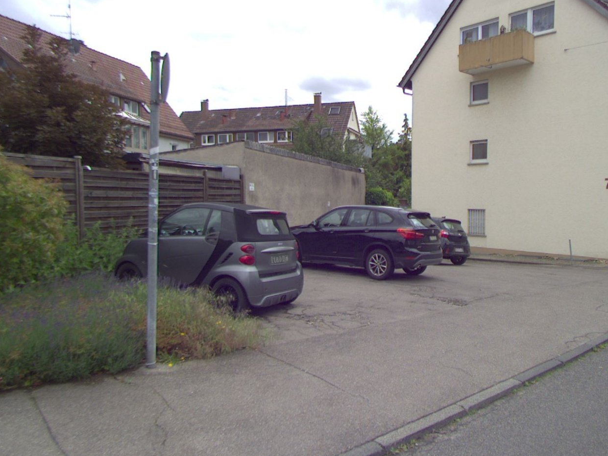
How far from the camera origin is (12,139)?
7.98m

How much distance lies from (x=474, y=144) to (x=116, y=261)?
19090 mm

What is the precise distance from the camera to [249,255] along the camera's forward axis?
22.2 ft

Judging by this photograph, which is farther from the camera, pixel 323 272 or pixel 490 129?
pixel 490 129

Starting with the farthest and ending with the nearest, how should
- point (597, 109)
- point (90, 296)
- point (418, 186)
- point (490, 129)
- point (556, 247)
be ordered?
point (418, 186)
point (490, 129)
point (556, 247)
point (597, 109)
point (90, 296)

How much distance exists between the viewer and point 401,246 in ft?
33.8

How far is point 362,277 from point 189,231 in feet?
13.8

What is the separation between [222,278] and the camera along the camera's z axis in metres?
6.64

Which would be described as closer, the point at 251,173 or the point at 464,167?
the point at 251,173

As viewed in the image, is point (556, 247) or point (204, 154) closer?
point (204, 154)

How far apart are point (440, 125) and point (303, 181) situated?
9.80 metres

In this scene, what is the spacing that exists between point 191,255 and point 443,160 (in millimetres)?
19383

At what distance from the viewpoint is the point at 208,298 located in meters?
6.72

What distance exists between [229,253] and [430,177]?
19586 mm

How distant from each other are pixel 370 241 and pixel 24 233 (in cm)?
707

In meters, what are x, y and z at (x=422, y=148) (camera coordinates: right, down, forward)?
(6.17, -3.98, 24.85)

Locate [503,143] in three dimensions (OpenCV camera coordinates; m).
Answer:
(9.08, -3.70, 21.40)

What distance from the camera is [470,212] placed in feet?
75.4

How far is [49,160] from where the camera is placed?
7598 millimetres

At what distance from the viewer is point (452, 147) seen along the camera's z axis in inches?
923

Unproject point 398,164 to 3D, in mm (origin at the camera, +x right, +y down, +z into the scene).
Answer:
(11959, -7726, 60781)

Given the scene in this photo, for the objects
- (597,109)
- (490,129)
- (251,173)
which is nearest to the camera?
(251,173)

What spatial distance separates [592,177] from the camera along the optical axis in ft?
61.1
